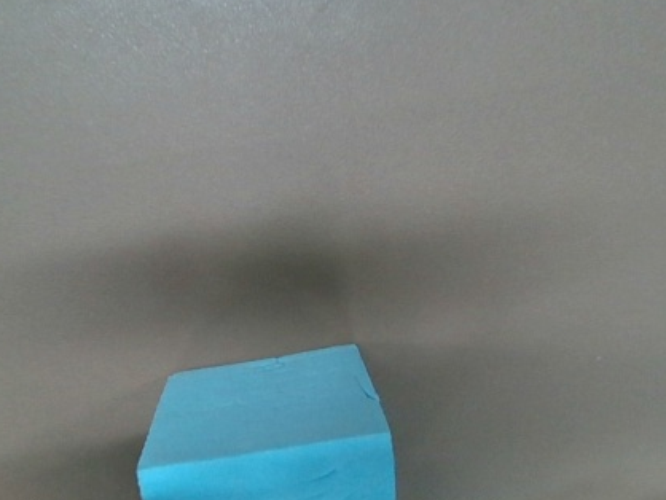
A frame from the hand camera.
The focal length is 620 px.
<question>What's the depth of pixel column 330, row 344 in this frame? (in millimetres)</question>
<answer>200mm</answer>
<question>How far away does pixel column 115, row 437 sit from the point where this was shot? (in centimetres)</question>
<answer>19.9cm</answer>
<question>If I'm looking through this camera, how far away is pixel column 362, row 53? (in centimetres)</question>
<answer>18.3cm</answer>
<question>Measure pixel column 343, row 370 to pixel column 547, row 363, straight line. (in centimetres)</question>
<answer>7.3cm</answer>
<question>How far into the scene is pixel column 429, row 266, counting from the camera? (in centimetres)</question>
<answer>19.8cm</answer>
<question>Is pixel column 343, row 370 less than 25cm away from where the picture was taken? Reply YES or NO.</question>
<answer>YES</answer>
